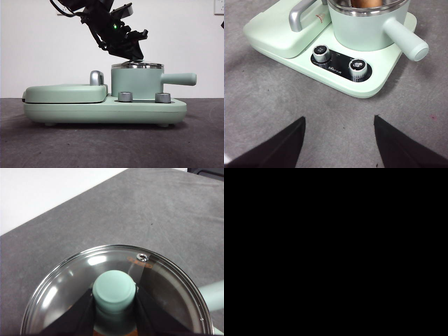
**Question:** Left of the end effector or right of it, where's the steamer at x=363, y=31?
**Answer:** Hmm, right.

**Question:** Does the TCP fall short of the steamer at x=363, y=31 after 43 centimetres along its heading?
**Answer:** No

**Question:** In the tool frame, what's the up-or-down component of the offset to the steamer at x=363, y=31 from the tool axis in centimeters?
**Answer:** Roughly 5.6 centimetres up.

